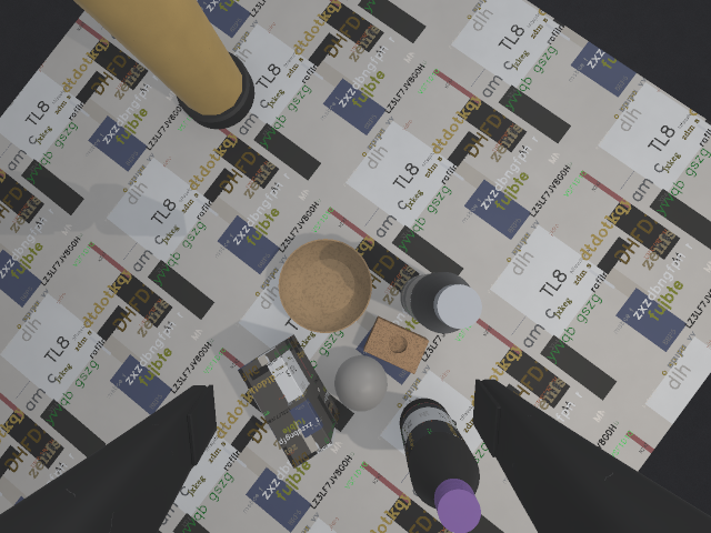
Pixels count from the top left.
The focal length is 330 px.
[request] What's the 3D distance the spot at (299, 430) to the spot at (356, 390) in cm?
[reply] Roughly 6.4 cm
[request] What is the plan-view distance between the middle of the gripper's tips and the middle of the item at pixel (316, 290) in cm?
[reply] Roughly 5.5 cm
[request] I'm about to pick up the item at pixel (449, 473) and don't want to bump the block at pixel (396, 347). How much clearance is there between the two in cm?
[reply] Roughly 3.4 cm
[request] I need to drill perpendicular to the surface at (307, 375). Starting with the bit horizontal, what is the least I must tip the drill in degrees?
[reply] Roughly 0°
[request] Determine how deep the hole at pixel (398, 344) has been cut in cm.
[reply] Roughly 0.7 cm
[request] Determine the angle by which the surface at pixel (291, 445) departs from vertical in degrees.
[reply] Roughly 90°
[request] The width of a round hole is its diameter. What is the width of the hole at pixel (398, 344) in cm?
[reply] Roughly 2.0 cm
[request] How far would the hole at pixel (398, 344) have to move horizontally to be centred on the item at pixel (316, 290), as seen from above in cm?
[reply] Roughly 10.2 cm
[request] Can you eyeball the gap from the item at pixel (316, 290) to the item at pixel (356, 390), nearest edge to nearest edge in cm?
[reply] Roughly 3.2 cm
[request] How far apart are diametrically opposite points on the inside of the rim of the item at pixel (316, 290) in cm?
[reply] Roughly 9.9 cm
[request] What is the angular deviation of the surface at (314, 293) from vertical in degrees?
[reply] Roughly 90°
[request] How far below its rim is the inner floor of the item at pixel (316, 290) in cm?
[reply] Roughly 2.6 cm
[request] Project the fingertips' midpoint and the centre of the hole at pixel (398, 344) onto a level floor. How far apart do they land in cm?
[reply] Roughly 4.7 cm
